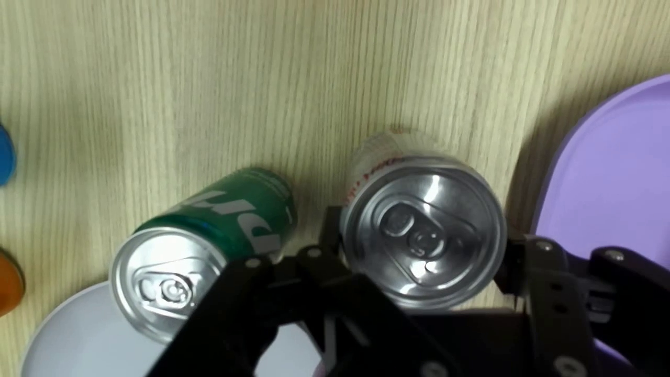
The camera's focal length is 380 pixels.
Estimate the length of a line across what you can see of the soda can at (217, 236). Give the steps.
Real size ≈ 11.2 cm
Edge pixels: (121, 309), (287, 184)
Size in pixels = √((287 - 121)² + (309 - 184)²) = 208 px
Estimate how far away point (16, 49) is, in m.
0.243
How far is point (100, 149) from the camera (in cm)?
25.5
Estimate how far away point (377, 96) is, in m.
0.230
